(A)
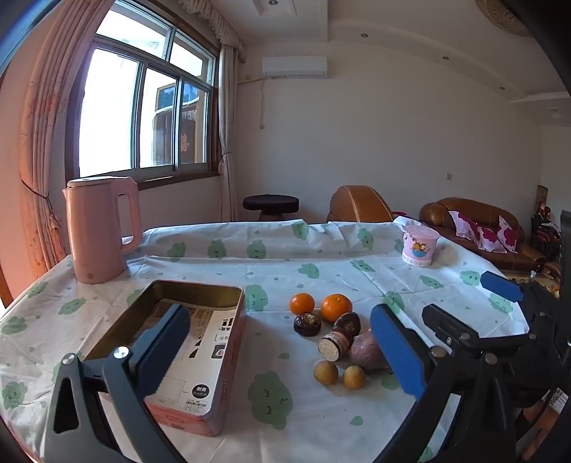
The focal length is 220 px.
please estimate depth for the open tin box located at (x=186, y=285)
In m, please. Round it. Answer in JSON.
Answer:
{"result_m": 0.3}
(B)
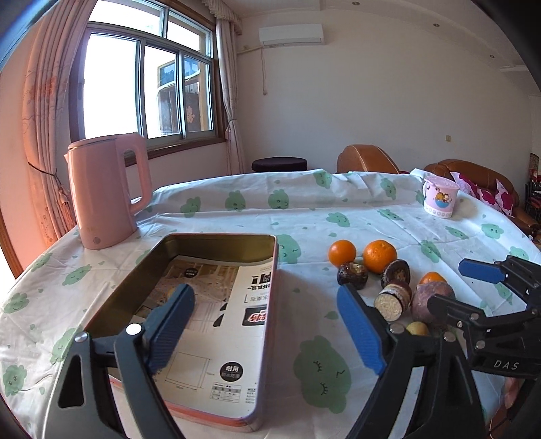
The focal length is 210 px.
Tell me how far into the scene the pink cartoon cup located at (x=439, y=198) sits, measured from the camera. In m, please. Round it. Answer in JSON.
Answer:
{"result_m": 0.3}
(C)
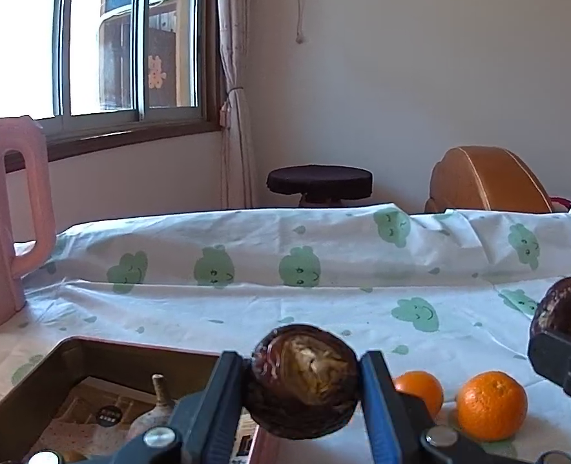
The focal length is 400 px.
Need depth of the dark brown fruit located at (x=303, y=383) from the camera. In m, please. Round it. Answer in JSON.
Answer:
{"result_m": 0.1}
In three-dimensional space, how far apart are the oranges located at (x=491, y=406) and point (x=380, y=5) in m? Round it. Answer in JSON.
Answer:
{"result_m": 2.6}
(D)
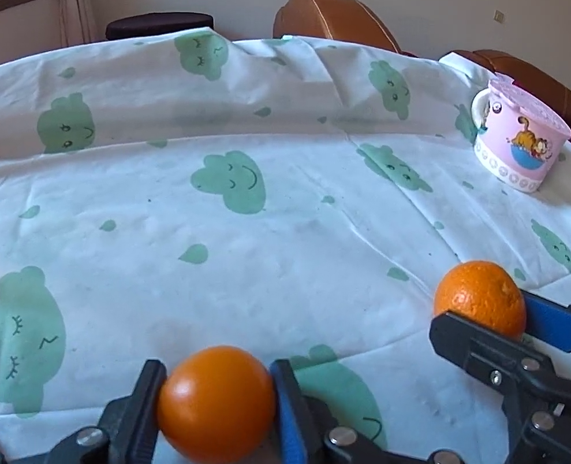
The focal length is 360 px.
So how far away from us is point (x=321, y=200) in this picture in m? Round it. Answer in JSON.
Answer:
{"result_m": 0.2}
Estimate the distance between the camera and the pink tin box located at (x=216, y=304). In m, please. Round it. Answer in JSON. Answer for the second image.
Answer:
{"result_m": 0.2}
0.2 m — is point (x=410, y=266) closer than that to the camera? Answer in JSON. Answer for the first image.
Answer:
{"result": false}
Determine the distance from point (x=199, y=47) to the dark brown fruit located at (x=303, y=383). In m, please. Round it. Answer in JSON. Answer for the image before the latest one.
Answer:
{"result_m": 2.4}
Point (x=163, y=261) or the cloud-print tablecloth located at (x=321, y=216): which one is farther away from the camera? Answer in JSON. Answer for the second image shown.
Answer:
{"result": "cloud-print tablecloth located at (x=321, y=216)"}
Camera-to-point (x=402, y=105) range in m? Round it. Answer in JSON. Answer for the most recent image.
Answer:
{"result_m": 0.3}
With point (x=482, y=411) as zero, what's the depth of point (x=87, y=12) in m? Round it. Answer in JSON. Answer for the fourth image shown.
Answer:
{"result_m": 1.4}
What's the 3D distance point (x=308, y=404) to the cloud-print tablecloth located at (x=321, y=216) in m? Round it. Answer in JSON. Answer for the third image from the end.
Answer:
{"result_m": 0.3}
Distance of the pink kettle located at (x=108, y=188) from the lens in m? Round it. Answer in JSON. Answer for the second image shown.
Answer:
{"result_m": 0.3}
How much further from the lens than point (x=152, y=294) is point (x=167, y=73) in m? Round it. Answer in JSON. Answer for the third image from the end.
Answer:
{"result_m": 1.0}
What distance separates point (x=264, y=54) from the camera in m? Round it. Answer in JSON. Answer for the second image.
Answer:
{"result_m": 1.9}
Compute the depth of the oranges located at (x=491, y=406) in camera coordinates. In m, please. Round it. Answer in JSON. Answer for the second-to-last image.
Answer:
{"result_m": 0.2}
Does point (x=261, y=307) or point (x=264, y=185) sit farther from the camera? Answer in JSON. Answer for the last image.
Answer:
{"result": "point (x=264, y=185)"}
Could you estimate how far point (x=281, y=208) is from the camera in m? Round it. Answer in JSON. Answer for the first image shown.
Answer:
{"result_m": 2.1}
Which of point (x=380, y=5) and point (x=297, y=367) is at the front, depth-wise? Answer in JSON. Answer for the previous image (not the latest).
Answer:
{"result": "point (x=297, y=367)"}
